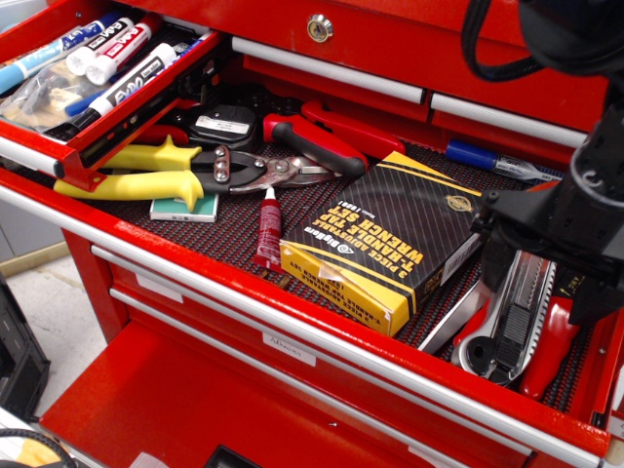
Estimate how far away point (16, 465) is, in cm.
25.3
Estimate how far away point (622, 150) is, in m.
0.250
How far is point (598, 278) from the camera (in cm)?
32.5
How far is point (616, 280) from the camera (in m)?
0.311
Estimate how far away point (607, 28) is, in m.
0.157
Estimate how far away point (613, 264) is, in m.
0.320
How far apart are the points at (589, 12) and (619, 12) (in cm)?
1.0
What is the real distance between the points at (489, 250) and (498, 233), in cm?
1.2
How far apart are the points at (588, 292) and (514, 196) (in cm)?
7.4
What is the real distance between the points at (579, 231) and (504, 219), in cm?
4.2
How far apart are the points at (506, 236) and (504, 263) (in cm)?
2.0
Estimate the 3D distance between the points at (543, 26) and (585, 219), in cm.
14.4
